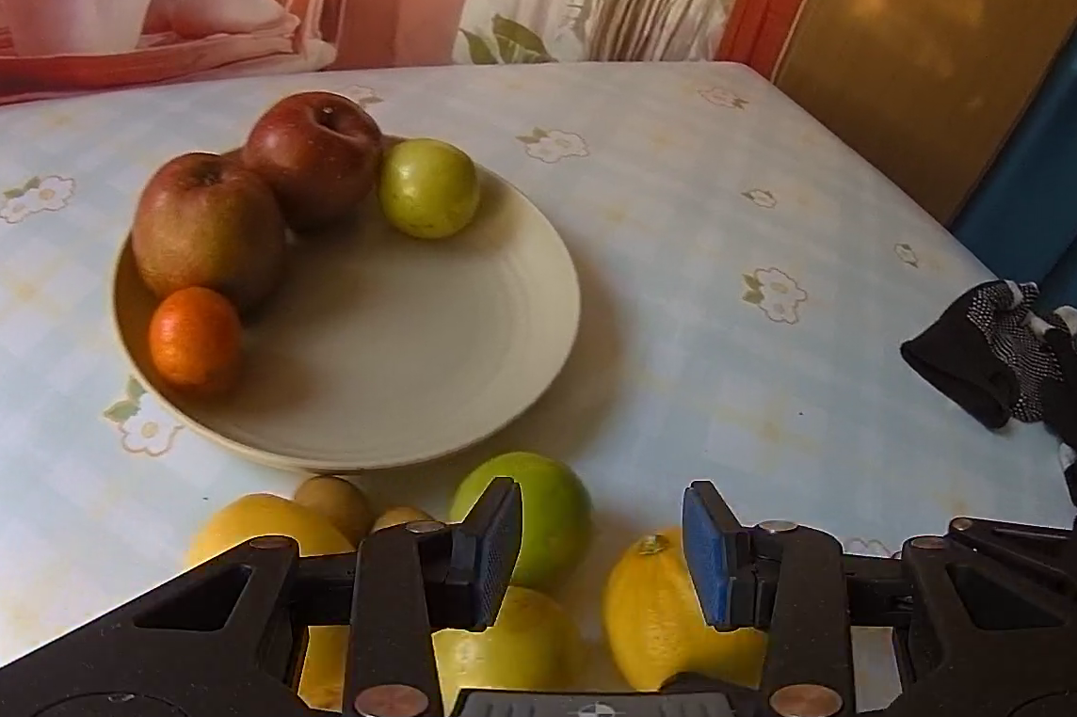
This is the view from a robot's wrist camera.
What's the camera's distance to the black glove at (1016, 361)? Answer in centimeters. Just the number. 36.6
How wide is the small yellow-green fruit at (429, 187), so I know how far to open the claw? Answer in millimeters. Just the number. 47
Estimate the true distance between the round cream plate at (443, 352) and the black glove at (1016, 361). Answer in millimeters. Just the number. 323
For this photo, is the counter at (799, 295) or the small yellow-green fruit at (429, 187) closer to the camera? small yellow-green fruit
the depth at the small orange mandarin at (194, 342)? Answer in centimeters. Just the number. 20.7
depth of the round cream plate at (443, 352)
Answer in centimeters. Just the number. 27.9
